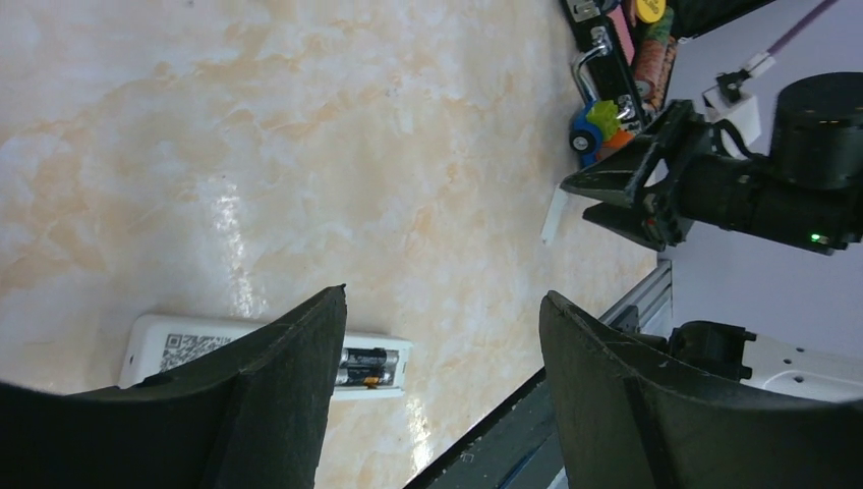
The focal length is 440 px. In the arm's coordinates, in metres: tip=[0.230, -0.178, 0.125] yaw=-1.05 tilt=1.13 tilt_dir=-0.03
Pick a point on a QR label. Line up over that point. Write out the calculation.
QR label: pixel (187, 346)
Spot straight below the gripper: (272, 283)
Gap right in the picture ≈ -0.047 m
Gap up in the picture ≈ -0.022 m
Picture right, in the arm's axes = (cos(yaw), sin(yaw)) = (cos(-1.05), sin(-1.05)) = (0.498, -0.867)
Picture up, in the arm's axes = (-sin(yaw), cos(yaw)) = (0.867, 0.498)
Move = gap right × picture right + gap up × picture up = -0.047 × (0.498, -0.867) + (-0.022) × (0.867, 0.498) = (-0.042, 0.030) m
New position = tip + move = (0.230, -0.178) + (-0.042, 0.030) = (0.188, -0.148) m
Distance to move = √((-0.042)² + 0.030²) = 0.052 m
Lined up before the move (within 0.02 m)? 0.052 ≥ 0.02, so no
